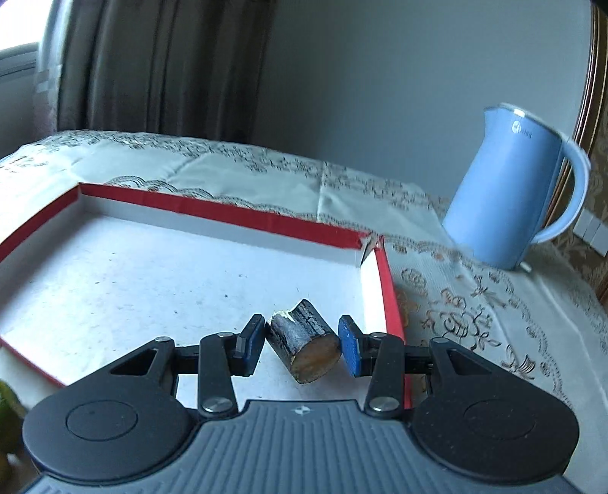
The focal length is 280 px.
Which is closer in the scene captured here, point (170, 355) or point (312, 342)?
point (170, 355)

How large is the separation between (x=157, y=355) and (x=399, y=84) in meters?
1.109

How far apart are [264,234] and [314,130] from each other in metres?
0.961

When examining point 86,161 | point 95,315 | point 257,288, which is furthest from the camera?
point 86,161

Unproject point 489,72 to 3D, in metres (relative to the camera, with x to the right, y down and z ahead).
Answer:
(0.679, -0.651, 0.700)

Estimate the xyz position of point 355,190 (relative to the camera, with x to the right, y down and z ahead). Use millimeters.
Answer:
(89, -101, 450)

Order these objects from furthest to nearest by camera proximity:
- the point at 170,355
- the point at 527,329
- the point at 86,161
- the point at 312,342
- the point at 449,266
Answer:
the point at 86,161 > the point at 449,266 > the point at 527,329 > the point at 312,342 > the point at 170,355

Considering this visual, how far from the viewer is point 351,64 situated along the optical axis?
0.903 m

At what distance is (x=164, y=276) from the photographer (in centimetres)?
20.5

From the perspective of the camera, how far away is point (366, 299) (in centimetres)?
22.7

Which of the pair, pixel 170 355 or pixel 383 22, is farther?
pixel 383 22

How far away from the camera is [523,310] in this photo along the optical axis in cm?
27.3

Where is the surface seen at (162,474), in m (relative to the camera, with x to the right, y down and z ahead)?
(-0.024, 0.038, 0.033)

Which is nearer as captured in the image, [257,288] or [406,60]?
[257,288]

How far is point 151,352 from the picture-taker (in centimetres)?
8.0

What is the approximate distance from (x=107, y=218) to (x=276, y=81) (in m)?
1.061

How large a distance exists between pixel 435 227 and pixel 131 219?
0.405 meters

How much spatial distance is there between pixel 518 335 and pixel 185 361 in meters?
0.316

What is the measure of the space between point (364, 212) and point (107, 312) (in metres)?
0.329

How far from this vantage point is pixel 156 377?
2.55 inches

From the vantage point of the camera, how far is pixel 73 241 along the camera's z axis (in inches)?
8.11

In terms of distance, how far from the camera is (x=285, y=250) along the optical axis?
0.257 meters

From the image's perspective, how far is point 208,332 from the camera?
0.176 m
